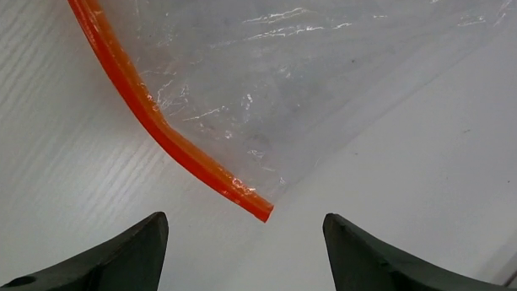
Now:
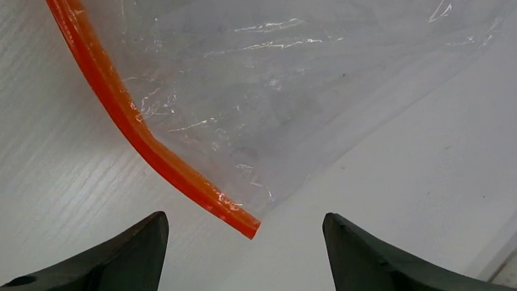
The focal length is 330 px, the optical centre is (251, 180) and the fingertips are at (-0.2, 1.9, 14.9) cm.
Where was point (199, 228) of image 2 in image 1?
[215, 212]
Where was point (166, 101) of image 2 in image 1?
[180, 92]
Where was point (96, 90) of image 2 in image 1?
[116, 84]
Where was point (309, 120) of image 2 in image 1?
[319, 106]
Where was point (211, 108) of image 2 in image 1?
[222, 97]
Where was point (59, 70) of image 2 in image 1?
[83, 67]
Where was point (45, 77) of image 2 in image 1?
[72, 74]
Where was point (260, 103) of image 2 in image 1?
[269, 91]
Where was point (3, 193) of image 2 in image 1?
[38, 182]
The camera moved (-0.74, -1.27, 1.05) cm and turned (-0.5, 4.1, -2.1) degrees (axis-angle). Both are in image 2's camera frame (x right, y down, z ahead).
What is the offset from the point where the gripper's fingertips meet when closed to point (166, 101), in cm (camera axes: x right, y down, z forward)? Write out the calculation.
In image 1: (180, 92)
Lens distortion: small
Corrected for the turn = (180, 92) rotated by (0.5, -4.1, 2.1) degrees = (158, 84)
Disparity in y = 84 - 101 = -17 px
Pixels from centre = 84 - 180 = -96 px
Depth = (focal length * move down - pixels from centre * move ahead) / disparity = (330 * (-1.27) - (-96) * 1.05) / (-17) = (-419.1 - (-100.8)) / (-17) = -318.3 / (-17) = 18.7 cm
Right of the camera = (x - centre x) * depth / focal length = (166 - 251) * 18.7 / 330 = -4.8 cm
Down from the camera = (y - centre y) * depth / focal length = (101 - 180) * 18.7 / 330 = -4.5 cm
From the fingertips = (right, down, depth) - fingertips = (-4.8, -4.5, 18.7) - (-0.2, 1.9, 14.9) = (-4.6, -6.4, 3.8) cm
Is that point where the fingertips would close? no
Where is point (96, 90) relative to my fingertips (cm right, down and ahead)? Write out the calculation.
In image 1: (116, 84)
Lens distortion: small
Corrected for the turn = (116, 84) rotated by (0.5, -4.1, 2.1) degrees = (91, 72)
Disparity in y = 72 - 90 = -18 px
Pixels from centre = 72 - 180 = -108 px
Depth = (focal length * move down - pixels from centre * move ahead) / disparity = (330 * (-1.27) - (-108) * 1.05) / (-18) = (-419.1 - (-113.4)) / (-18) = -305.7 / (-18) = 17.0 cm
Right of the camera = (x - centre x) * depth / focal length = (96 - 251) * 17.0 / 330 = -8.0 cm
Down from the camera = (y - centre y) * depth / focal length = (90 - 180) * 17.0 / 330 = -4.6 cm
From the fingertips = (right, down, depth) - fingertips = (-8.0, -4.6, 17.0) - (-0.2, 1.9, 14.9) = (-7.8, -6.5, 2.1) cm
Is that point where the fingertips would close? no
